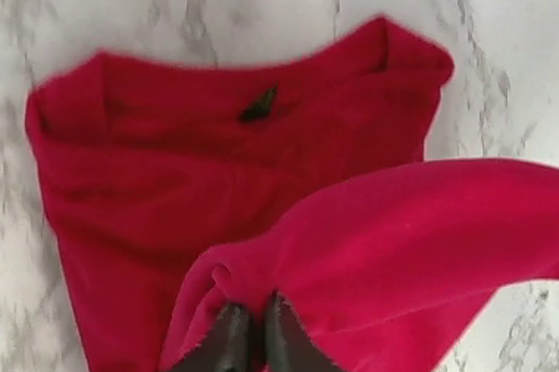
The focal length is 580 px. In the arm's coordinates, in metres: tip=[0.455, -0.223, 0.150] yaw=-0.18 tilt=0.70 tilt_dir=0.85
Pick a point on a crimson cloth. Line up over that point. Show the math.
Crimson cloth: at (187, 203)
Spot straight below the gripper: (150, 203)
Offset right in the picture ≈ 0.018 m
Offset up in the picture ≈ -0.003 m
Picture right, in the arm's axes = (cos(yaw), sin(yaw)) = (cos(-0.18), sin(-0.18)) = (0.984, -0.179)
Picture up, in the arm's axes = (-sin(yaw), cos(yaw)) = (0.179, 0.984)
Move = offset right · picture right + offset up · picture up = 0.018 · (0.984, -0.179) + (-0.003) · (0.179, 0.984) = (0.017, -0.006) m
Target = tip + move = (0.455, -0.223) + (0.017, -0.006) = (0.472, -0.229) m
Distance to move = √(0.017² + (-0.006)²) = 0.018 m
Already lined up (within 0.02 m)? 0.018 < 0.02, so yes
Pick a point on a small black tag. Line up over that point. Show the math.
Small black tag: at (259, 108)
Spot straight below the gripper: (150, 203)
Offset right in the picture ≈ 0.057 m
Offset up in the picture ≈ 0.039 m
Picture right, in the arm's axes = (cos(yaw), sin(yaw)) = (cos(-0.18), sin(-0.18)) = (0.984, -0.179)
Picture up, in the arm's axes = (-sin(yaw), cos(yaw)) = (0.179, 0.984)
Move = offset right · picture right + offset up · picture up = 0.057 · (0.984, -0.179) + 0.039 · (0.179, 0.984) = (0.063, 0.028) m
Target = tip + move = (0.455, -0.223) + (0.063, 0.028) = (0.518, -0.195) m
Distance to move = √(0.063² + 0.028²) = 0.069 m
Already lined up (within 0.02 m)? 0.069 ≥ 0.02, so no
